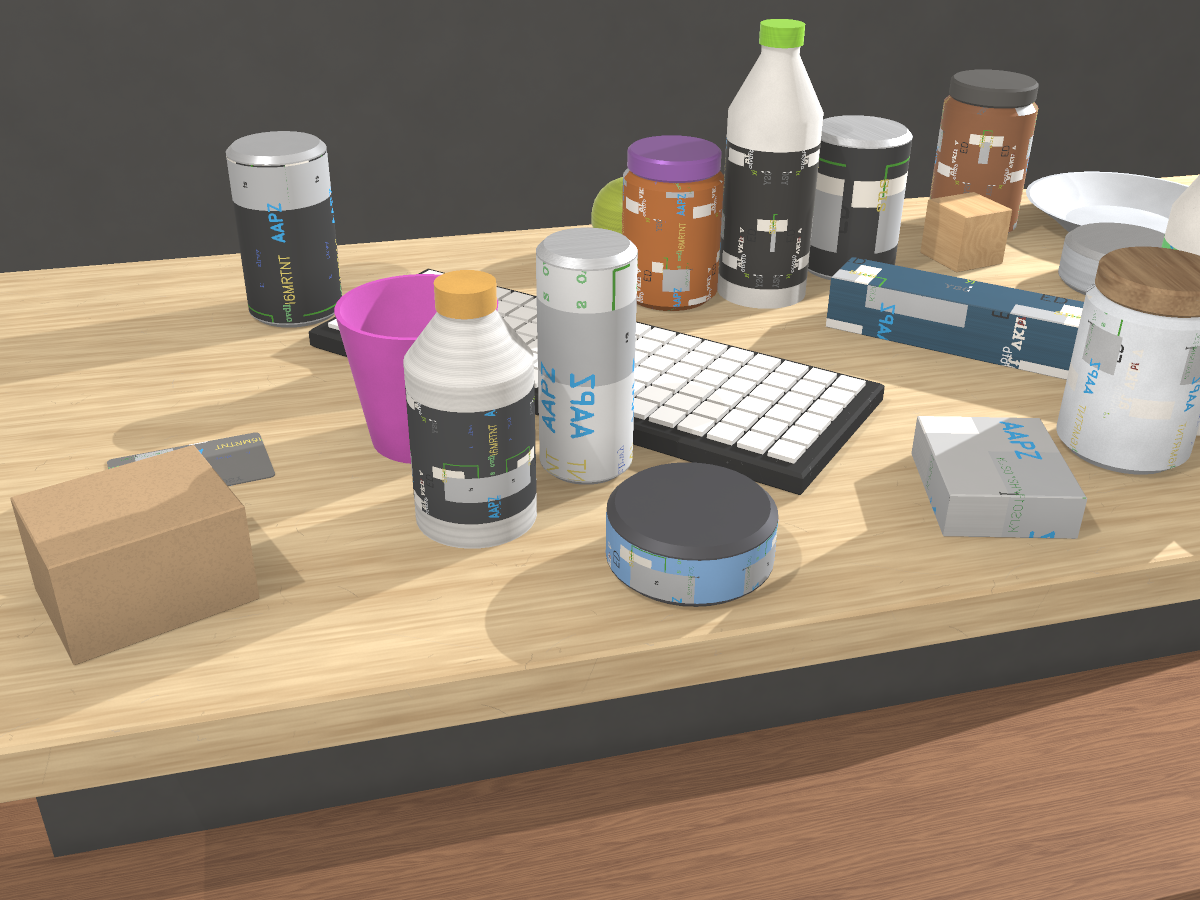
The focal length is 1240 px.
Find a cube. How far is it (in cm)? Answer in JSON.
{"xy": [965, 231], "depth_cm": 94.7}
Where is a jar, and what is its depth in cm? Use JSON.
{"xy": [986, 137], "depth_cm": 97.7}
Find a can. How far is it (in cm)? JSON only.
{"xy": [586, 353], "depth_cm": 64.5}
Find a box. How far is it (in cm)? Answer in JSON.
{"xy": [996, 478], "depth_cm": 65.0}
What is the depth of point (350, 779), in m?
1.520
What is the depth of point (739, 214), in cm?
87.5
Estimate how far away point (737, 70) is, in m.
1.197
